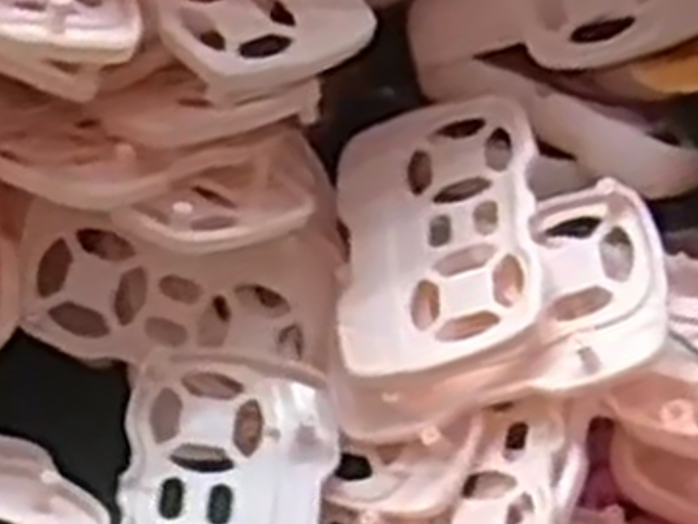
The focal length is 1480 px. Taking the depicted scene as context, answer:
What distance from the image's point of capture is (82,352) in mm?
394

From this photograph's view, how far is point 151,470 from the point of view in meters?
0.378

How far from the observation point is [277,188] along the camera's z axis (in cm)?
40.2

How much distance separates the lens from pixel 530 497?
0.364m

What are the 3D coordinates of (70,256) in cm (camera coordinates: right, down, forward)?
(-7.5, -0.2, 39.8)

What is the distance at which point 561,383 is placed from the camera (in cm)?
36.6

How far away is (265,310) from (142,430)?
53mm

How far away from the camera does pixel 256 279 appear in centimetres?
41.2

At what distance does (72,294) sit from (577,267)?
0.435ft

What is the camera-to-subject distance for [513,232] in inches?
15.25

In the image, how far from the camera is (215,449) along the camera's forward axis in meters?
0.384

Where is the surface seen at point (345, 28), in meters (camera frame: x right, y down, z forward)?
(-0.002, -0.058, 0.381)

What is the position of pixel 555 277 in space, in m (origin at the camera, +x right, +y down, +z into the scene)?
(0.051, 0.004, 0.381)

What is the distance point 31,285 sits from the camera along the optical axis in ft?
1.282
